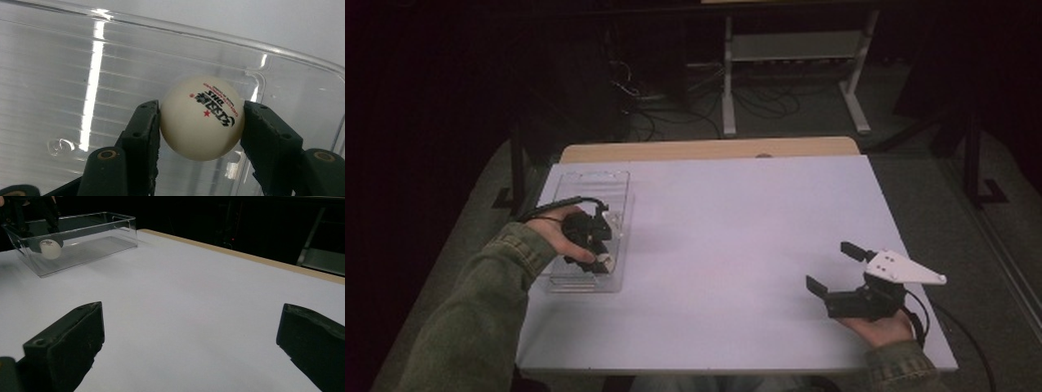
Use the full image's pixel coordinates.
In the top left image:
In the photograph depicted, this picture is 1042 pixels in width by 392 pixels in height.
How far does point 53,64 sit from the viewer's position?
0.156 meters

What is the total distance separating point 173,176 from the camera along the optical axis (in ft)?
0.538

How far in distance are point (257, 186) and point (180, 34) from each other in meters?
0.127

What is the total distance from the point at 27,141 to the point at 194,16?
153 mm

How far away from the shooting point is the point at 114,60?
0.153 m

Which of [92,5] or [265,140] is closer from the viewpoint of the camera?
[265,140]

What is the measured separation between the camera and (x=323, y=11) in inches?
5.52

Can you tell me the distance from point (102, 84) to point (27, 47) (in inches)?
2.21

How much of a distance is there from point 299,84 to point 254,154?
94mm

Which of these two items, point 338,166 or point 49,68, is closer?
point 338,166

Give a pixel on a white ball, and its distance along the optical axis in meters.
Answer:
[202, 118], 0.080 meters

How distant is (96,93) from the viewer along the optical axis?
6.19 inches

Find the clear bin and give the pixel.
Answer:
[30, 84]

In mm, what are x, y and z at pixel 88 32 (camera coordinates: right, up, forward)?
(-56, 44, 151)

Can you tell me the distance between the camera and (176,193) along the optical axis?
6.56 inches

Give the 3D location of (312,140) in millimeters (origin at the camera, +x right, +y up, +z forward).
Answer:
(104, -31, 155)

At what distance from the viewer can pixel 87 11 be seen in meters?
0.149

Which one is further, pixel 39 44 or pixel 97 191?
pixel 39 44

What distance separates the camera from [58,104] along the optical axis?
160mm
